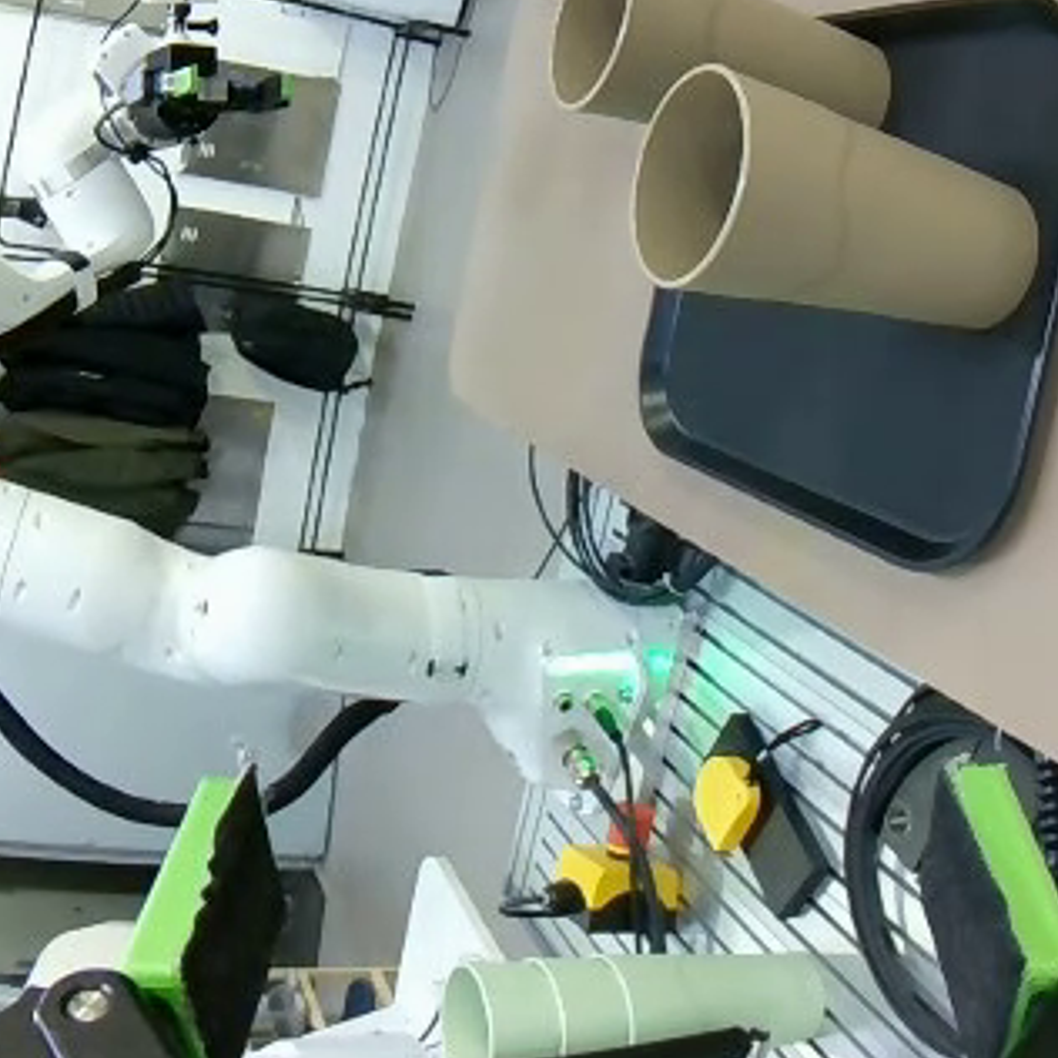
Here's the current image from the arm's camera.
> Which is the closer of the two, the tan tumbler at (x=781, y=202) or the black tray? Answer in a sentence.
It's the tan tumbler.
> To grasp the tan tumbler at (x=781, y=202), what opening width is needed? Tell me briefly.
Somewhere near 7.1cm.
